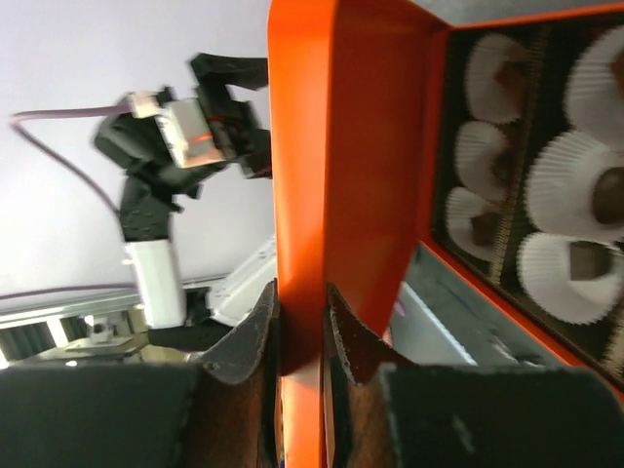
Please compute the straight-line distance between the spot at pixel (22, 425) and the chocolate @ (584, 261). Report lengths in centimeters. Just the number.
29.5

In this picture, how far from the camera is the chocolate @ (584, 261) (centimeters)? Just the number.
24.6

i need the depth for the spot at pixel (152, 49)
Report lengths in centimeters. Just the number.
69.0

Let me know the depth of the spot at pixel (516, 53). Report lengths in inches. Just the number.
10.7

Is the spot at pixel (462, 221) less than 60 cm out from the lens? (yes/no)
Yes.

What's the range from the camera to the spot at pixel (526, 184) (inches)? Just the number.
10.7

